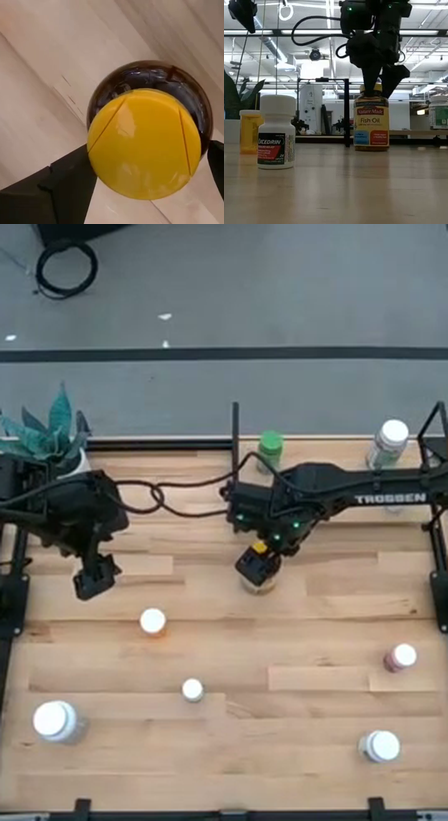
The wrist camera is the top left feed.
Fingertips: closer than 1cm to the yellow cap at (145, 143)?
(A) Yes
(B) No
(B) No

